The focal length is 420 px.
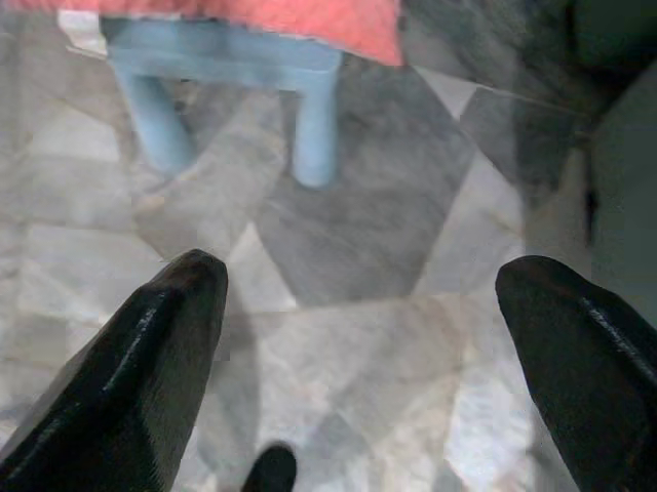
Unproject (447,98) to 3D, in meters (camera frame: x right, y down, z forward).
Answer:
(0.239, -0.299, 0.855)

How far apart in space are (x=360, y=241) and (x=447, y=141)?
276 mm

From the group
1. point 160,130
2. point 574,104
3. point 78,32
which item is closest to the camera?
point 78,32

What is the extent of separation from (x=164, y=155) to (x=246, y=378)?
15.84 inches

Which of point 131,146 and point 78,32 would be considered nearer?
point 78,32

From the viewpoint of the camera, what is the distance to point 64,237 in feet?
2.379

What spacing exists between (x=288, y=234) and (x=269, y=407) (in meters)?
0.290

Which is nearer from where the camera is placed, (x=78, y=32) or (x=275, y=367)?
(x=78, y=32)

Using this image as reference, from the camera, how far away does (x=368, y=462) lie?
0.657 meters

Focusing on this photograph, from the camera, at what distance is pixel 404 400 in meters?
0.687

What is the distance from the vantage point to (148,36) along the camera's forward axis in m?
0.486

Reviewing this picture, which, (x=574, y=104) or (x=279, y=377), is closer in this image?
(x=279, y=377)

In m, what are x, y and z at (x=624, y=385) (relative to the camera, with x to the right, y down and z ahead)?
(0.043, 0.021, 0.062)

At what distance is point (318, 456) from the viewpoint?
2.144ft

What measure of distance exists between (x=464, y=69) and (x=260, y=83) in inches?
21.10

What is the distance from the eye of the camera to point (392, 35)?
18.40 inches

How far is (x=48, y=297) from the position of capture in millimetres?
689

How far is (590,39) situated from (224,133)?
28.59 inches

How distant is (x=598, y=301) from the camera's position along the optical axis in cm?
7.2

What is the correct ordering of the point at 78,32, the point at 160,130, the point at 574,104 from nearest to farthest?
the point at 78,32
the point at 160,130
the point at 574,104

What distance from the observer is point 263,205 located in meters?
0.761

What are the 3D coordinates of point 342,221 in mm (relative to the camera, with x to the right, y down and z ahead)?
(23, -42, 767)

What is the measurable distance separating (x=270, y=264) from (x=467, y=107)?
512 millimetres
